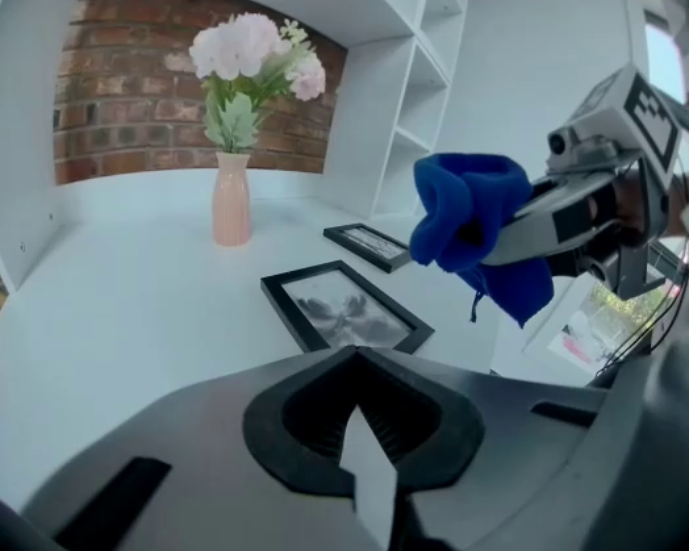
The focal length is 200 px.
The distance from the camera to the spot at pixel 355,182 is 508 mm.
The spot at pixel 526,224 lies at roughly 82 mm from the camera.
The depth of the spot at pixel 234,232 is 255 mm.
